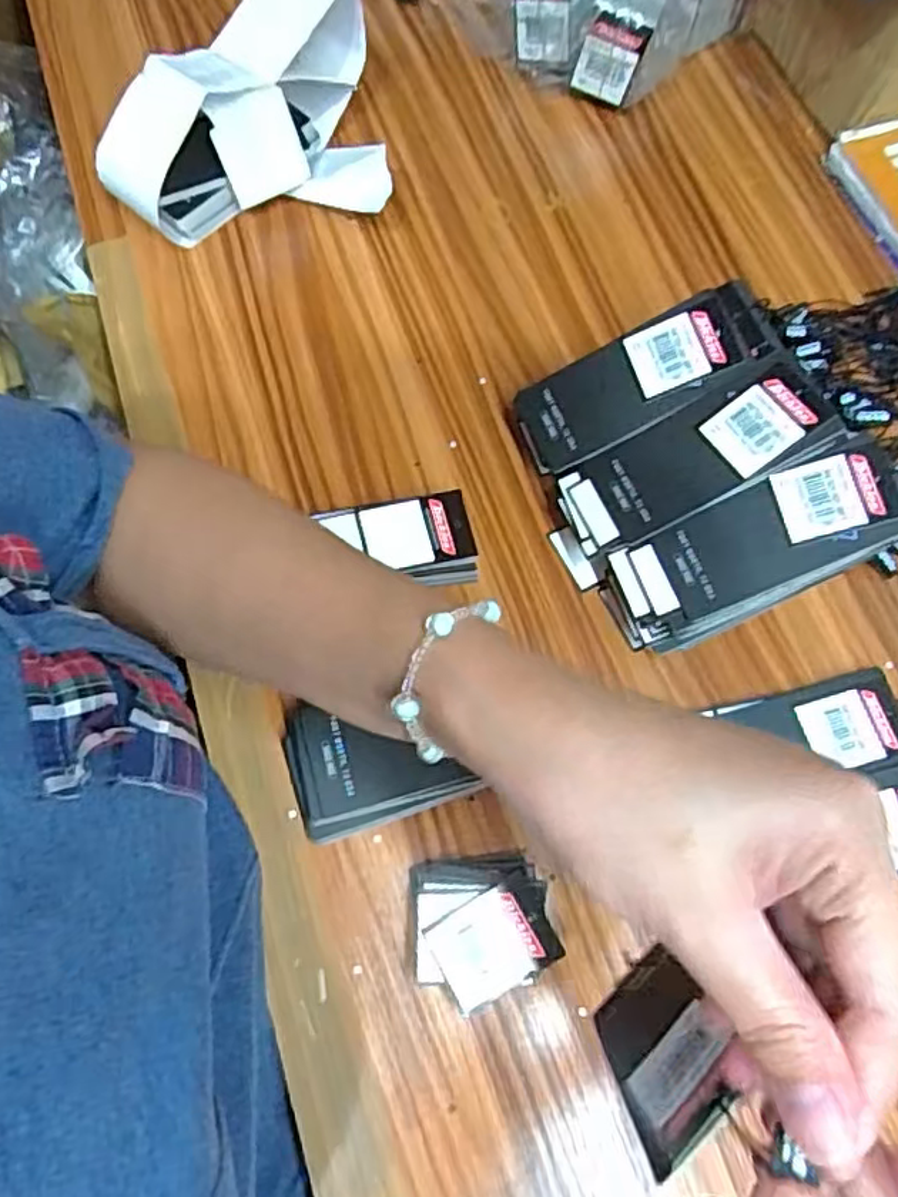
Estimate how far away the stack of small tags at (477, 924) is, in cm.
34.5
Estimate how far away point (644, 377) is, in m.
0.389
